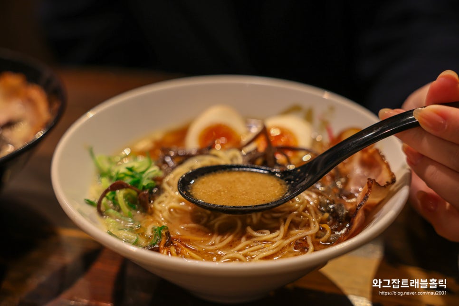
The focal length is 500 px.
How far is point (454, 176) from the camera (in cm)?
26.0
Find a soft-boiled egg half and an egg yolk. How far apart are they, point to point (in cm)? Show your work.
Soft-boiled egg half: at (216, 129), depth ≈ 37.9 cm
Egg yolk: at (219, 137), depth ≈ 38.2 cm
Difference in the image plane ≈ 0.7 cm
Depth difference = 38.2 − 37.9 = 0.3 cm
Total distance = √(difference in the image plane² + depth difference²) = √(0.7² + 0.3²) = 0.8 cm
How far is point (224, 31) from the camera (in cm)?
51.5
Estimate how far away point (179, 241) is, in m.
0.280
